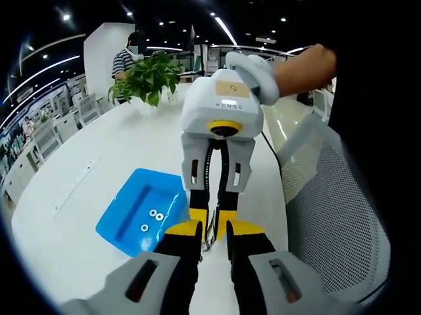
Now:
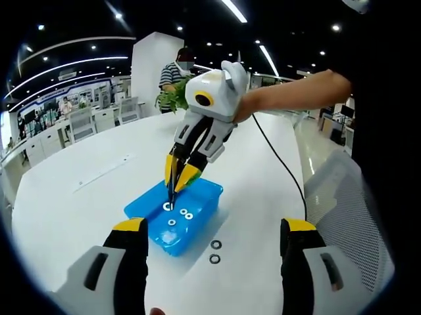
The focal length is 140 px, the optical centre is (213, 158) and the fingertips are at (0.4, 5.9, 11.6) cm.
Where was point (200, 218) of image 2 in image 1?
[171, 217]
